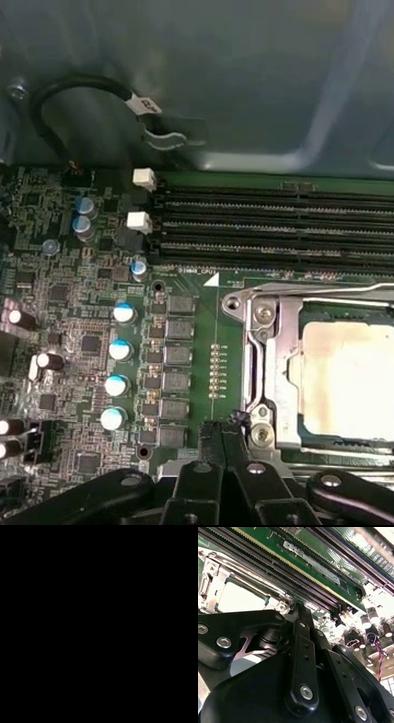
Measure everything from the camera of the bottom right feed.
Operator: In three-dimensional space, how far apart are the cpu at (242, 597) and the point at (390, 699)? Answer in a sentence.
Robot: Measured in 3D, the distance from the cpu at (242, 597) to the point at (390, 699) is 13.5 cm.
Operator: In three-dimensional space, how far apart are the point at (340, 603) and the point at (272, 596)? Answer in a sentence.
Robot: Measured in 3D, the distance from the point at (340, 603) to the point at (272, 596) is 6.3 cm.
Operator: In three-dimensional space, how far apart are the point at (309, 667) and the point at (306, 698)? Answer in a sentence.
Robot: Measured in 3D, the distance from the point at (309, 667) to the point at (306, 698) is 1.9 cm.
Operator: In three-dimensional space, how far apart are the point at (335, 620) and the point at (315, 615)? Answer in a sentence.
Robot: Measured in 3D, the distance from the point at (335, 620) to the point at (315, 615) is 2.5 cm.
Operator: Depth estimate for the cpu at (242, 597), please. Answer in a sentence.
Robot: The cpu at (242, 597) sits 14.9 cm from the camera.
